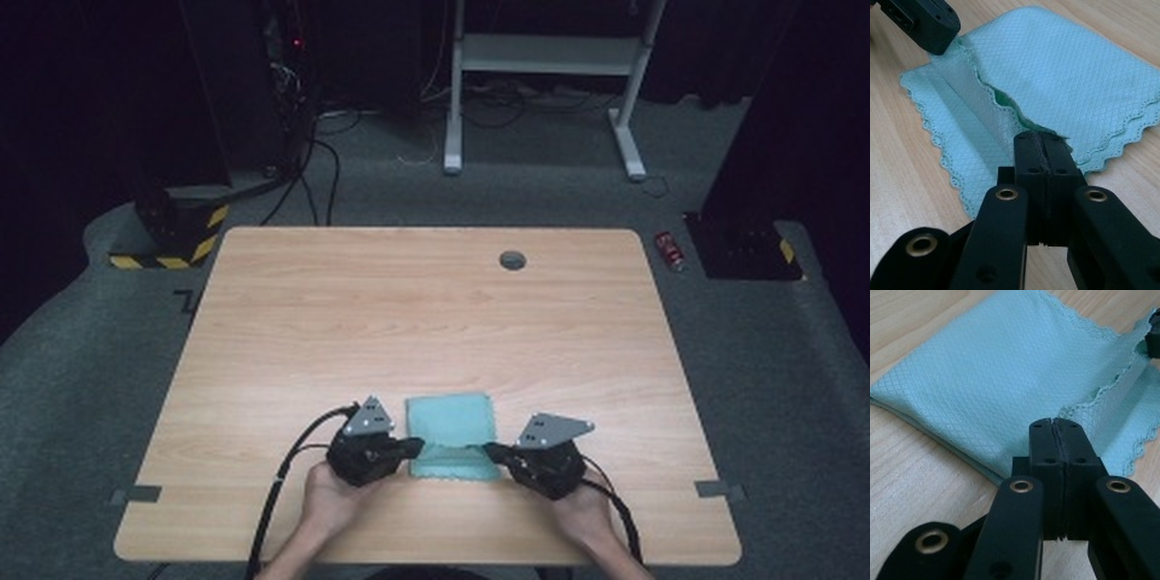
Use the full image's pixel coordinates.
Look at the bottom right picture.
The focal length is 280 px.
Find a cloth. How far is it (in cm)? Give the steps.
Pixel: (1010, 369)
Edges: (954, 321), (1145, 443)
Size in the image = √((1145 − 954)² + (443 − 321)²) = 227 px
Actual size ≈ 12.0 cm
Distance from the camera = focal length × actual size / size in the image = 280 × 12.0 / 227 = 14.8 cm
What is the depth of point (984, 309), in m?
0.163
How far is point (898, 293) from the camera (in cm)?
17.9
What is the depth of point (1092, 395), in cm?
12.6
